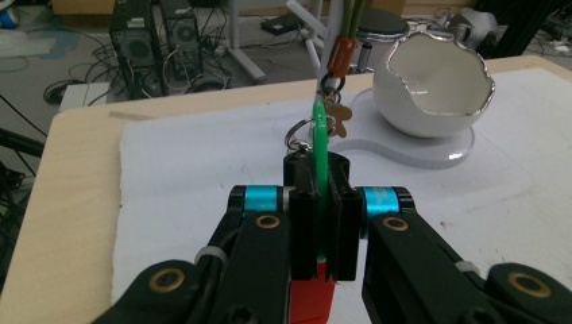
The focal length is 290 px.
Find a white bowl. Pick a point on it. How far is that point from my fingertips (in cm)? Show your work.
Where the fingertips would meet: at (311, 181), depth ≈ 11.4 cm
White bowl: at (433, 84), depth ≈ 40.9 cm
Forward = object depth - fingertip depth = 40.9 - 11.4 = 29.5 cm
Right of the fingertips ≈ 19.8 cm
Down from the fingertips ≈ -11.7 cm
Straight-line distance = √(forward² + right² + down²) = √(29.5² + 19.8² + (-11.7)²) = 37.4 cm
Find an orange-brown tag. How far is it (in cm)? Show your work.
Position in the image: (344, 46)
Edges: (334, 77), (347, 39)
Size in pixels = √((347 - 334)² + (77 - 39)²) = 40 px
Physical size ≈ 3.7 cm
Depth = focal length × physical size / size in pixels = 290 × 3.7 / 40 = 26.8 cm
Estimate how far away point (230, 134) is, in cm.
37.4
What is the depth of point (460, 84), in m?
0.38
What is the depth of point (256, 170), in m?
0.33
